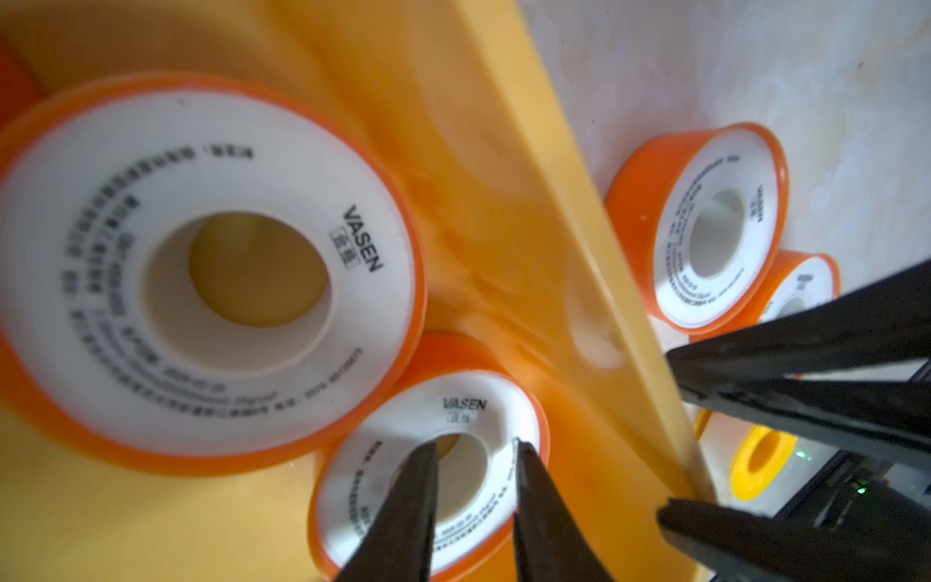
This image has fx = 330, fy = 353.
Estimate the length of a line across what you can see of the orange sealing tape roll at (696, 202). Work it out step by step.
Actual span ≈ 7.0 cm
Edges: (676, 134), (745, 305)
Span in pixels = √((745 - 676)² + (305 - 134)²) = 184 px
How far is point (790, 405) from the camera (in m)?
0.087
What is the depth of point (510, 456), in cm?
9.9
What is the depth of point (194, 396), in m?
0.063
